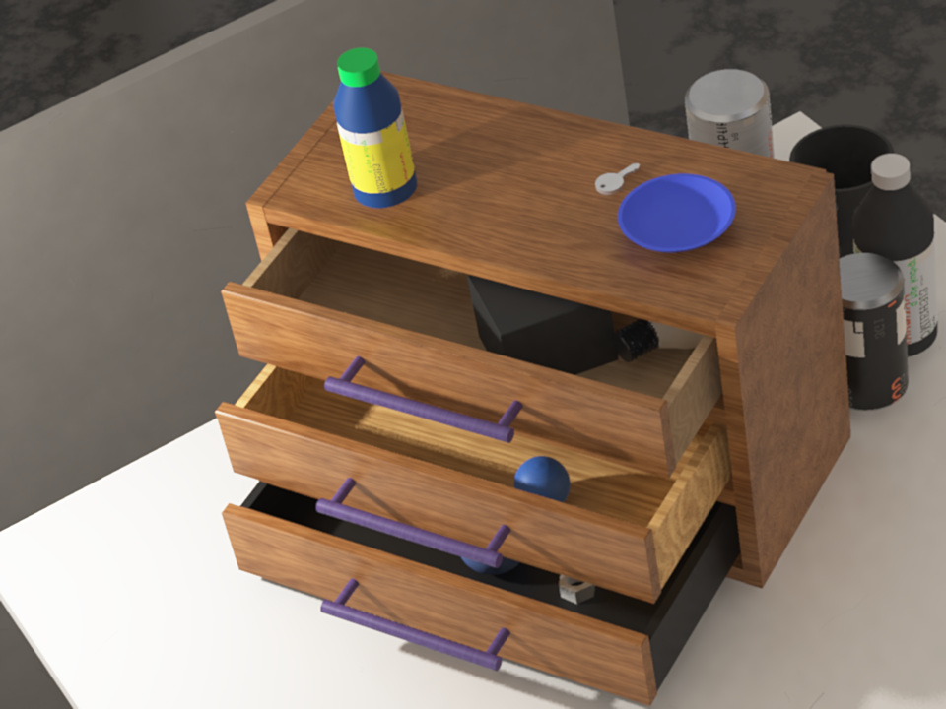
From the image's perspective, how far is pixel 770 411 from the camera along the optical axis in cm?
191.4

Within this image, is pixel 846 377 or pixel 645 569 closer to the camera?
pixel 645 569

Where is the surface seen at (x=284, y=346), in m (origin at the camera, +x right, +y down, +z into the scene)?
(-0.143, -0.006, 1.953)

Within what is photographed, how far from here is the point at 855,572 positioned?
1994 millimetres

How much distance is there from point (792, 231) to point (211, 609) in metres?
0.56

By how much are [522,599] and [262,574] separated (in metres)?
0.25

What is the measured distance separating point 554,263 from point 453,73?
777mm

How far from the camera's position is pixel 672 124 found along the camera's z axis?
3.53 m

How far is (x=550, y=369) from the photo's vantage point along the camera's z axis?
182.9 cm

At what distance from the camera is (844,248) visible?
2.23m

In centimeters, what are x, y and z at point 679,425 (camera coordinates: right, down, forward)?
(14.6, 5.1, 182.8)

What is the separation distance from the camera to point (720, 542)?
196.1 cm

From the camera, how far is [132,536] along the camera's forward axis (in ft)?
7.01

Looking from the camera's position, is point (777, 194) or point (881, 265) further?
point (881, 265)

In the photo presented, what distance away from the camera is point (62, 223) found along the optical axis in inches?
97.02

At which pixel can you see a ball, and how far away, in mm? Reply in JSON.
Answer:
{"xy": [543, 478], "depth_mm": 1915}

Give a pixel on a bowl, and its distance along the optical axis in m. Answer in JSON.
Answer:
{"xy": [676, 213], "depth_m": 1.900}

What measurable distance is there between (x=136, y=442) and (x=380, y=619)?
0.77 metres
